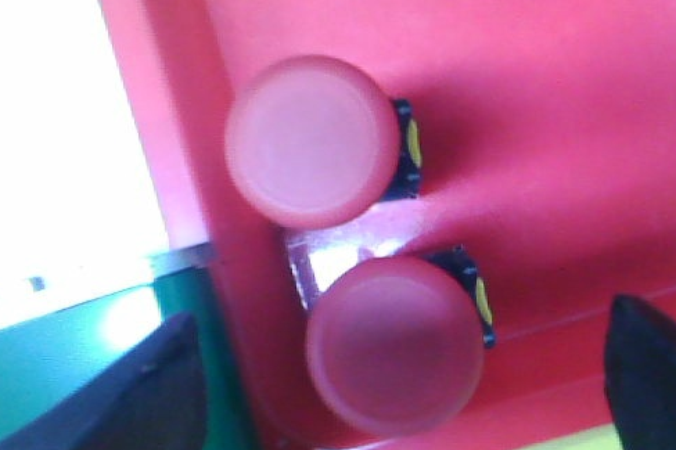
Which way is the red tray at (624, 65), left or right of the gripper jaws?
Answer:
Right.
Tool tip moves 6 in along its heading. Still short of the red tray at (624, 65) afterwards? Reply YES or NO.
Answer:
NO.
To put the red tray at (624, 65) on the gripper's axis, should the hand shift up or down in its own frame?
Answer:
Up.
